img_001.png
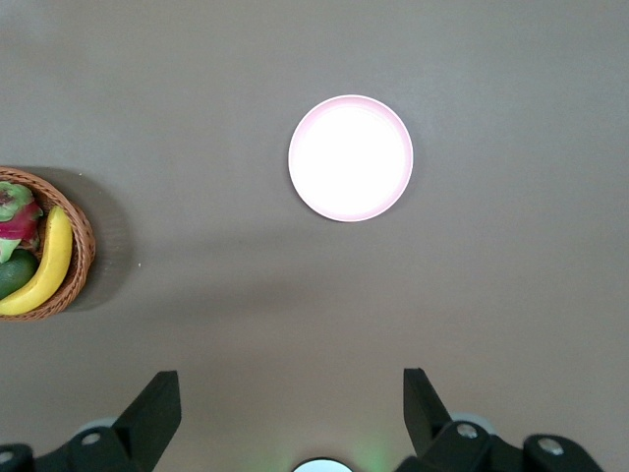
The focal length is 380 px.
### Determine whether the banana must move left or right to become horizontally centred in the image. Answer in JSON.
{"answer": "right"}

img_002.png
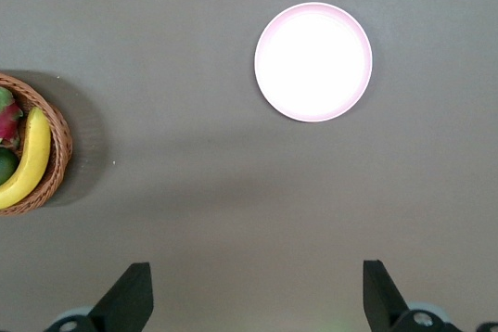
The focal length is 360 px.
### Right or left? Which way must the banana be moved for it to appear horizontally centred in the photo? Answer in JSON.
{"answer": "right"}

